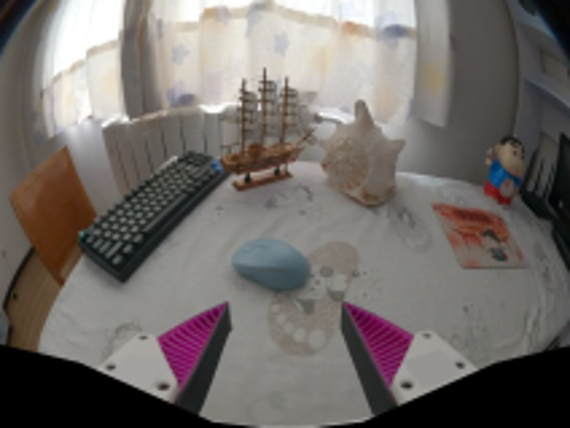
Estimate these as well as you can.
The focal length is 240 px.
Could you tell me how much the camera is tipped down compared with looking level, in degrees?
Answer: 37 deg
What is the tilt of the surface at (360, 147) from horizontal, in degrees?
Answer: 59 deg
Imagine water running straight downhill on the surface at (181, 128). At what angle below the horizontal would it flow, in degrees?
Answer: 89 deg
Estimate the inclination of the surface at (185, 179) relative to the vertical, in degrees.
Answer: 83 deg
